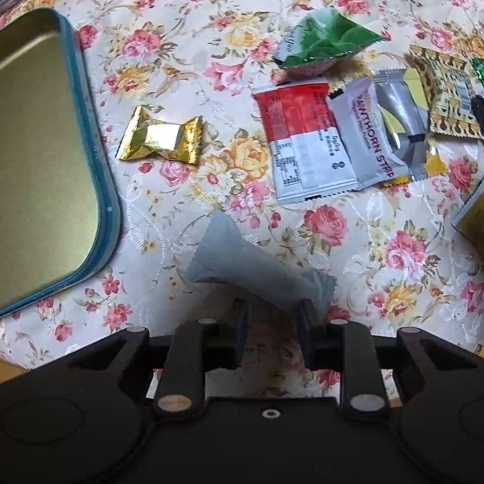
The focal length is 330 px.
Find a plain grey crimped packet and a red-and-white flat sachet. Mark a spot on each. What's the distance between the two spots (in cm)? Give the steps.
Plain grey crimped packet: pixel (252, 265), depth ~ 18.3 cm
Red-and-white flat sachet: pixel (304, 142), depth ~ 18.6 cm
Offset across the image ~ 7.7 cm
Depth offset = 18.6 - 18.3 = 0.3 cm
Total distance = sqrt(offset across the image**2 + depth offset**2) = sqrt(7.7**2 + 0.3**2) = 7.7 cm
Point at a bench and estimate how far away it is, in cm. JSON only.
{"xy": [190, 1], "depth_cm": 19.6}
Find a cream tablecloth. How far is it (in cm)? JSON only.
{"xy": [190, 32], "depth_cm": 19.6}
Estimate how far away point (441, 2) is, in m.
0.21
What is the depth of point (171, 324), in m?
0.19
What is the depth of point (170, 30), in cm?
19.6
